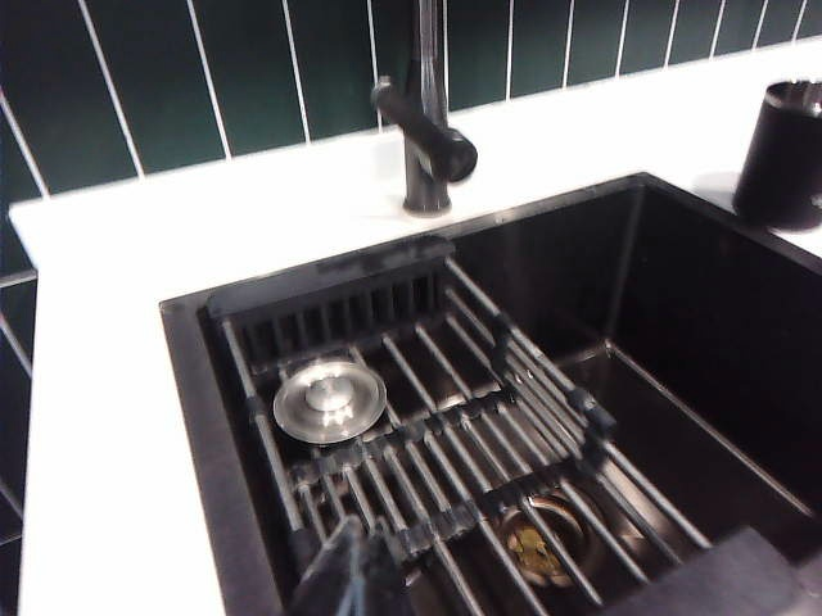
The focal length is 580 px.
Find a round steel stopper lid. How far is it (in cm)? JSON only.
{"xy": [329, 401], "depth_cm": 43.9}
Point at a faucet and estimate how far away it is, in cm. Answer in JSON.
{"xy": [441, 157], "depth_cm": 48.0}
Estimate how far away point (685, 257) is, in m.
0.578
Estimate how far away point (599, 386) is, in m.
0.654
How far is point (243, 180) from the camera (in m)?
0.556
